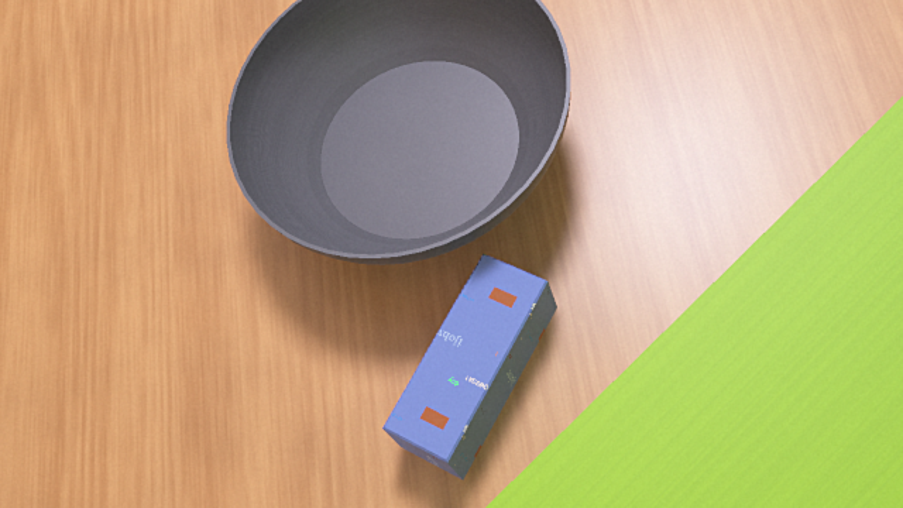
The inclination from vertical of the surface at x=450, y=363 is 90°.
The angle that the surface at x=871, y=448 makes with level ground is 0°.
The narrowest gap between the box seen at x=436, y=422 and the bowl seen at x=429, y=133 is 0.006 m.
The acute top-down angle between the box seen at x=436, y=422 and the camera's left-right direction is 60°.
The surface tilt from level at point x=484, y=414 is 90°.
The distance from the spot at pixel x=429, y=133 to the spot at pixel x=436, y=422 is 0.137 m.
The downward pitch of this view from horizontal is 62°.
